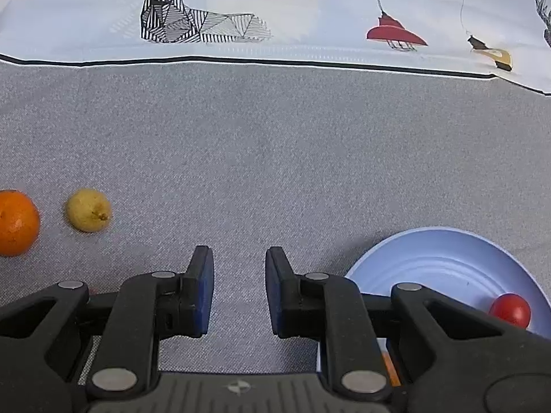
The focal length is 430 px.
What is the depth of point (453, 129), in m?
0.37
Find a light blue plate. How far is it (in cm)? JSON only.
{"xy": [442, 258], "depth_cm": 27.0}
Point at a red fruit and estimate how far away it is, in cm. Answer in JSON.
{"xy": [510, 309], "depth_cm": 23.8}
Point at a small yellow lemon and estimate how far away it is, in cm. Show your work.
Location: (88, 209)
Opposite edges: (88, 188), (88, 232)
Size in the image = 232 - 188 = 44 px
Real size ≈ 2.6 cm
Distance = focal length · real size / size in the image = 430 · 2.6 / 44 = 25.4 cm
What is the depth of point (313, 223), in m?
0.29
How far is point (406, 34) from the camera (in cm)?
45.6
